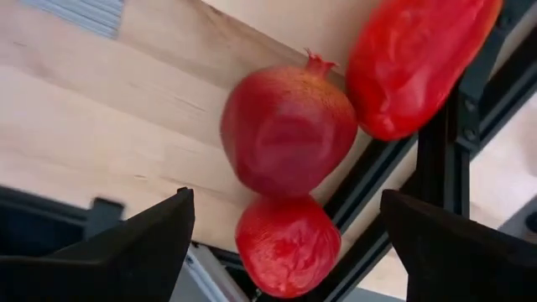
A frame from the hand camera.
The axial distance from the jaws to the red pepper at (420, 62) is 57 mm.
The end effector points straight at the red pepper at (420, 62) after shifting 72 mm to the right and 51 mm up.
